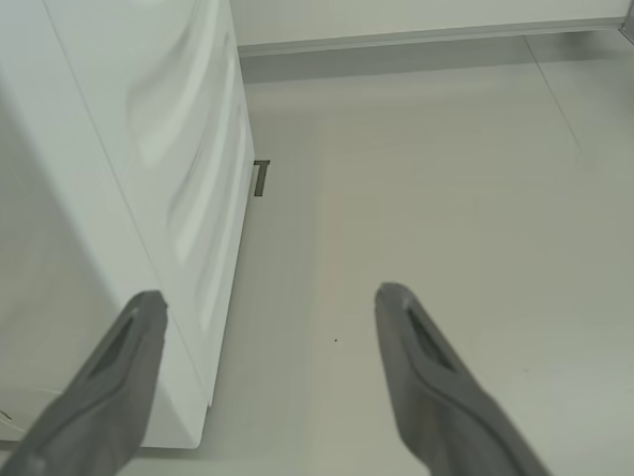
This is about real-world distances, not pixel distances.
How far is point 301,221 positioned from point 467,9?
41.3cm

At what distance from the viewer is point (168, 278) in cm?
37.7

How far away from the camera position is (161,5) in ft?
1.217

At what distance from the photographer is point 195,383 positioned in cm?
43.8

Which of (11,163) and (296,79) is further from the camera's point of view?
(296,79)

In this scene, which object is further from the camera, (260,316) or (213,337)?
(260,316)

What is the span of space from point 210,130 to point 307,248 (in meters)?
0.194

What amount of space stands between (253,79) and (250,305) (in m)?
0.485

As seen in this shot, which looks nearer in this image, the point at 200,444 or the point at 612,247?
the point at 200,444

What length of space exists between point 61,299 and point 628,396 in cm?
47.8

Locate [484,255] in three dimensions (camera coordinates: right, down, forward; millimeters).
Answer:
(187, 21, 607)

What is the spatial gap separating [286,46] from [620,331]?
0.582 metres

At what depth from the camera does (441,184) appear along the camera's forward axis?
0.692m

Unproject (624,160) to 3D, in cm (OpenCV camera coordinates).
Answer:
(39.5, -10.0, 70.2)

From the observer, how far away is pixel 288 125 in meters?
0.804

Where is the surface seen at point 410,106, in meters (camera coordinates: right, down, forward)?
(0.142, -0.199, 0.814)

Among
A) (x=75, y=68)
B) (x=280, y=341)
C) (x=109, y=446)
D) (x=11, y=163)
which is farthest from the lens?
(x=280, y=341)

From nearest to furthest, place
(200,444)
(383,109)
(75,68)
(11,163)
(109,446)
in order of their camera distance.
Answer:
(109,446)
(11,163)
(75,68)
(200,444)
(383,109)

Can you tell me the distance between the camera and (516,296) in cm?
56.7

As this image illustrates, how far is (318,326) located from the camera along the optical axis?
1.812ft

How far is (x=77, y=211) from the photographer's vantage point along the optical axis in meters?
0.253

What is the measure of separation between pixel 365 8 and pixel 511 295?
0.463 metres

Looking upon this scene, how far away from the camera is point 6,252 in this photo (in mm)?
266
